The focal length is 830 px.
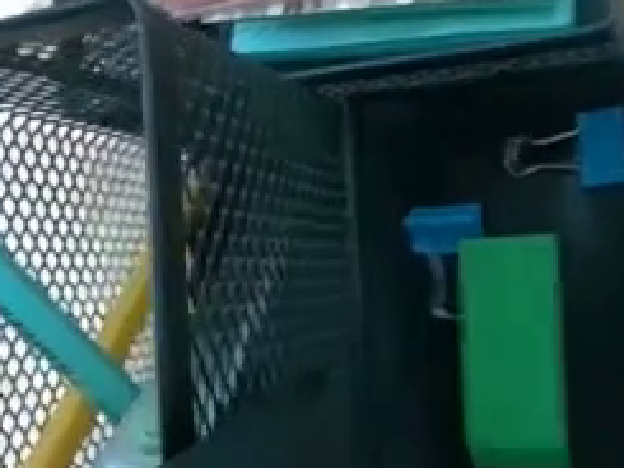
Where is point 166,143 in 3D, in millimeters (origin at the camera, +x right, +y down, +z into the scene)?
(-17, -11, 105)

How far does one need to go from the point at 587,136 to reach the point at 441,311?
0.048m

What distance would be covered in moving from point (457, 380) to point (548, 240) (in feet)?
0.117

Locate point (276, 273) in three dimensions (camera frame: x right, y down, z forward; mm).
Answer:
(-5, 6, 128)

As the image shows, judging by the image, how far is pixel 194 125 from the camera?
111 millimetres

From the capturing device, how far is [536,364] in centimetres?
15.8

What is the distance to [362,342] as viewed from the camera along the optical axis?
15.0 centimetres

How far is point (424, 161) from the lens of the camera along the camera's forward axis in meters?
0.179

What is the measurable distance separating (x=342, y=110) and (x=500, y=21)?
0.034 metres

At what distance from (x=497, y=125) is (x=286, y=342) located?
0.252 ft

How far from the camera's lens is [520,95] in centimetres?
17.0

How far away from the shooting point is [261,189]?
0.126m

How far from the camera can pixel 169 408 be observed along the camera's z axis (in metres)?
0.098

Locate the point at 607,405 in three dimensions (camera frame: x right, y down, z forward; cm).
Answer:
(6.1, 3.6, 16.3)

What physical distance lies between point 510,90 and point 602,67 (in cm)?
1.9

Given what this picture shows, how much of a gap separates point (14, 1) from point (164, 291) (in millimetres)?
164

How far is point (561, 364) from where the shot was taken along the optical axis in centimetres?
15.8

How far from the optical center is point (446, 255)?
0.173 metres
